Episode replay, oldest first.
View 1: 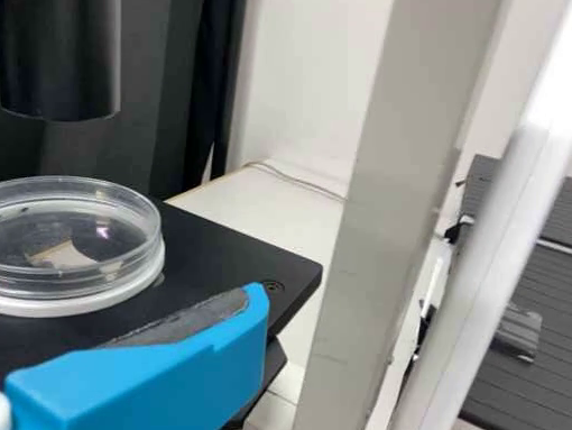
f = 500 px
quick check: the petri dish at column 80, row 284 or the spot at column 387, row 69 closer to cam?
the spot at column 387, row 69
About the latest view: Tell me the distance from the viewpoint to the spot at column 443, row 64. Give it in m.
around 0.120 m
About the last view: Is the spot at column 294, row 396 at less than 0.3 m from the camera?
yes
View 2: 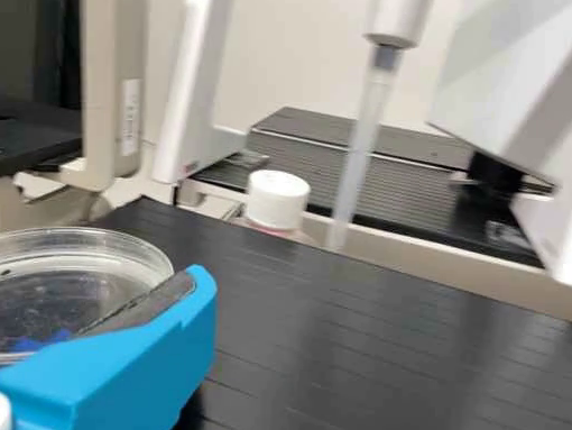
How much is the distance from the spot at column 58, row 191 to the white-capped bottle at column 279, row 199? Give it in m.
around 0.166 m
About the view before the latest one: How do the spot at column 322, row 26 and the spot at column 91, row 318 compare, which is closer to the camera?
the spot at column 91, row 318
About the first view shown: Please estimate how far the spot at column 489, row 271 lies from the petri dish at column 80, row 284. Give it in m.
around 0.157 m
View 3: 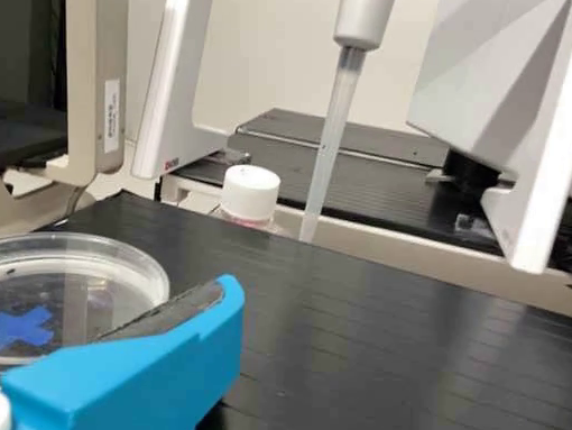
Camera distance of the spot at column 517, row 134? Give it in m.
around 0.437 m
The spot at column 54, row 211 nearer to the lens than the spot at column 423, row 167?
yes
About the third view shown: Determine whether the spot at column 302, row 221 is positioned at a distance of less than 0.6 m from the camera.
yes
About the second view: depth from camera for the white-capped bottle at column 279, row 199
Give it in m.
around 0.340 m
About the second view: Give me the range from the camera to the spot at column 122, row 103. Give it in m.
around 0.329 m
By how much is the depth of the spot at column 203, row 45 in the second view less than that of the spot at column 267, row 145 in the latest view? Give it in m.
0.256 m
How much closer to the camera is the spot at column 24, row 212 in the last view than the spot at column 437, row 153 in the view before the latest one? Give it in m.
0.310 m
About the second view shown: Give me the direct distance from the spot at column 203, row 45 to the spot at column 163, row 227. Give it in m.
around 0.141 m
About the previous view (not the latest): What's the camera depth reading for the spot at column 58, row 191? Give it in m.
around 0.367 m
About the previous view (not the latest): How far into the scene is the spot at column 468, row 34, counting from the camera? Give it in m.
around 0.600 m
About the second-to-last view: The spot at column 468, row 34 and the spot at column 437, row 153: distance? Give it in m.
around 0.150 m
